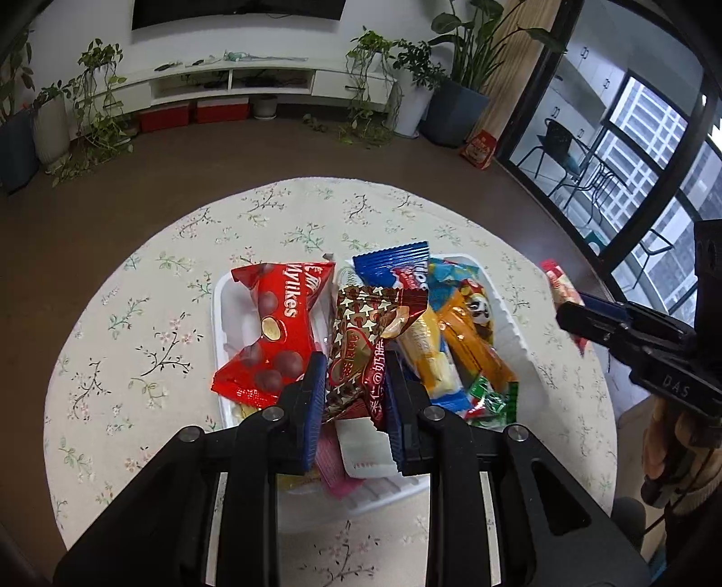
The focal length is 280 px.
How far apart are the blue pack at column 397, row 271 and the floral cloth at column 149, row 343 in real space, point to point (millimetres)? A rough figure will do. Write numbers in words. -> two hundred seventeen millimetres
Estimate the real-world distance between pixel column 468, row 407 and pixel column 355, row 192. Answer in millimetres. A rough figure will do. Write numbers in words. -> three hundred twenty-three millimetres
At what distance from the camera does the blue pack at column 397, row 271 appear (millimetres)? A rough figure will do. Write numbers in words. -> two hundred eight millimetres
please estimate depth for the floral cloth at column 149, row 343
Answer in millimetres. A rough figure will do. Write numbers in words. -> one hundred ninety millimetres
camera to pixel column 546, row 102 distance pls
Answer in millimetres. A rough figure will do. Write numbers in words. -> one thousand seven hundred twenty-three millimetres
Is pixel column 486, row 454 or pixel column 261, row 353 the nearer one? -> pixel column 486, row 454
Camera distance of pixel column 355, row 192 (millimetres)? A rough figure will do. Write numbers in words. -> three hundred ninety-four millimetres
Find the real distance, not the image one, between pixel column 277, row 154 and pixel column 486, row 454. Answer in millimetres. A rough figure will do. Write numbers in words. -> one thousand four hundred sixty-one millimetres
